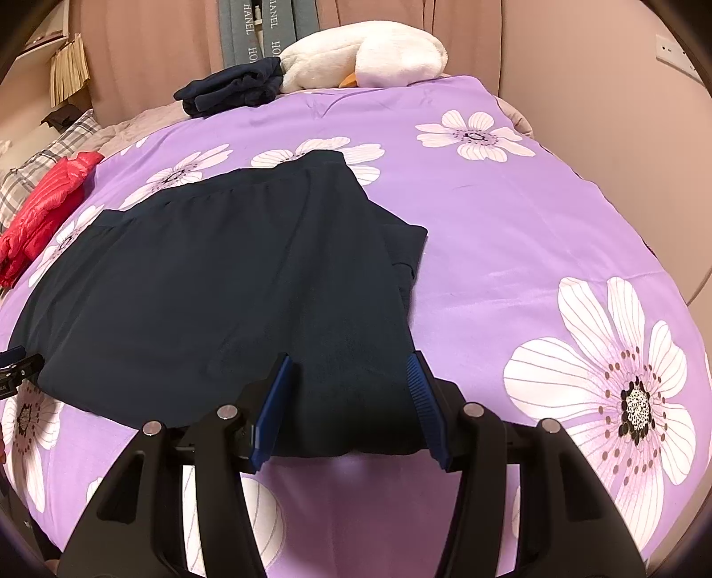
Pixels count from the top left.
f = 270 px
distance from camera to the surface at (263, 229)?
8.3 in, roughly.

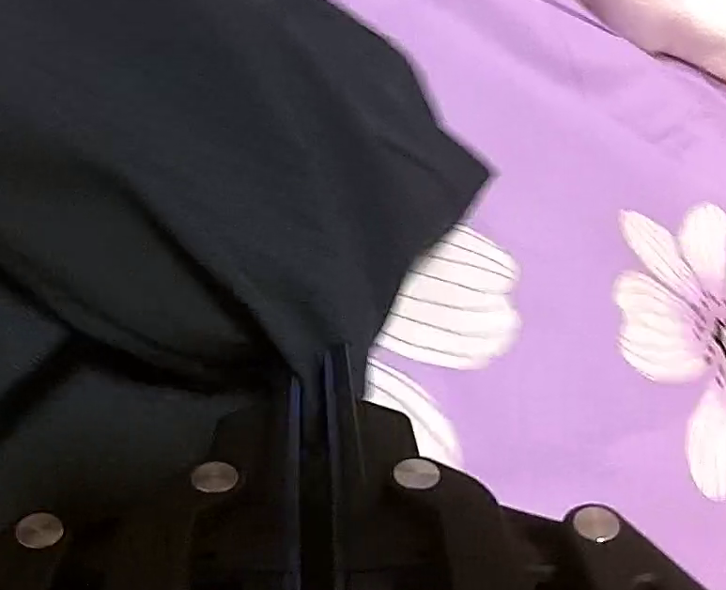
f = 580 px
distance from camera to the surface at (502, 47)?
15.3 in, roughly.

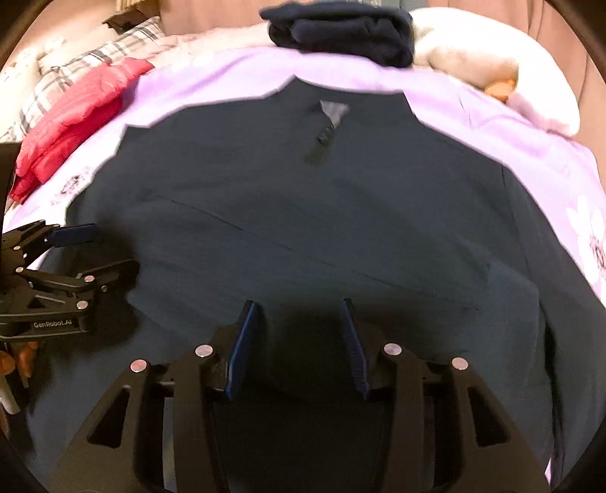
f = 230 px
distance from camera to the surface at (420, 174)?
7.2 in, roughly.

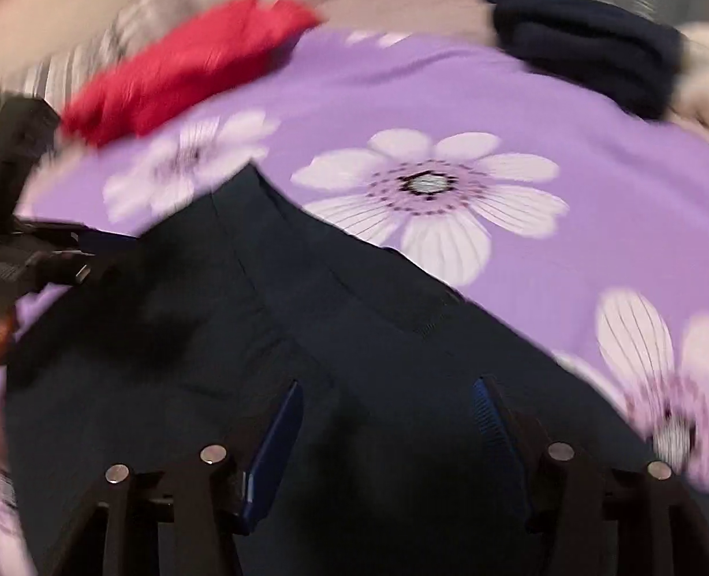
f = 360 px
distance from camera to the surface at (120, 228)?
14.2 in, roughly.

